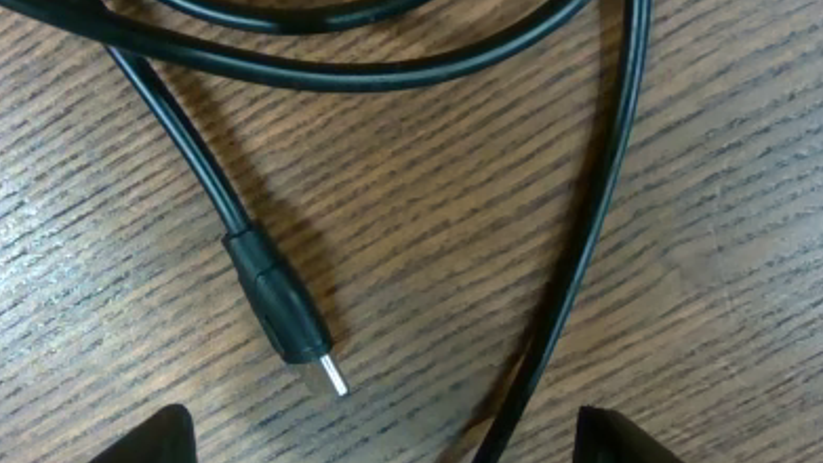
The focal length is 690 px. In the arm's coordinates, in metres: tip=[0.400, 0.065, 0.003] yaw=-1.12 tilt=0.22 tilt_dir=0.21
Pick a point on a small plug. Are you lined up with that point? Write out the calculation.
Small plug: pixel (280, 314)
Where the gripper would land: (390, 390)
Gap right in the picture ~ -0.016 m
Gap up in the picture ~ 0.015 m
Picture right, in the arm's axes = (cos(yaw), sin(yaw)) = (cos(-1.12), sin(-1.12)) = (0.436, -0.900)
Picture up, in the arm's axes = (-sin(yaw), cos(yaw)) = (0.900, 0.436)
Move = gap right * picture right + gap up * picture up = -0.016 * (0.436, -0.900) + 0.015 * (0.900, 0.436) = (0.007, 0.021) m
New position = tip + move = (0.400, 0.065) + (0.007, 0.021) = (0.407, 0.086) m
Length of the move = sqrt(0.007**2 + 0.021**2) = 0.022 m
Lined up (within 0.02 m)? 0.022 >= 0.02, so no
